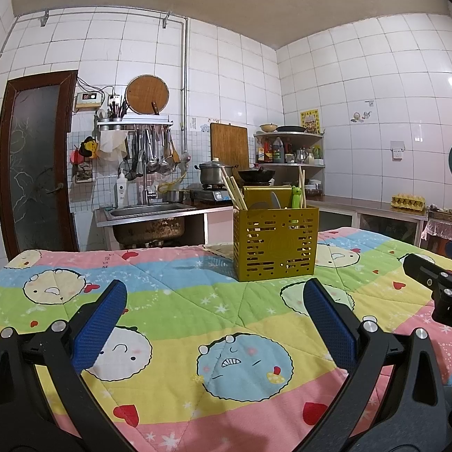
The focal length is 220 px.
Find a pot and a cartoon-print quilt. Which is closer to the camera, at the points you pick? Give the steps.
Pot: at (210, 170), depth ≈ 148.8 cm
Cartoon-print quilt: at (209, 361), depth ≈ 18.8 cm
Depths: 18.8 < 148.8
Closer: cartoon-print quilt
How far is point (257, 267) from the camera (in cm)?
37.1
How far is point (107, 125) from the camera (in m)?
1.278
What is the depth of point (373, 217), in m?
1.311
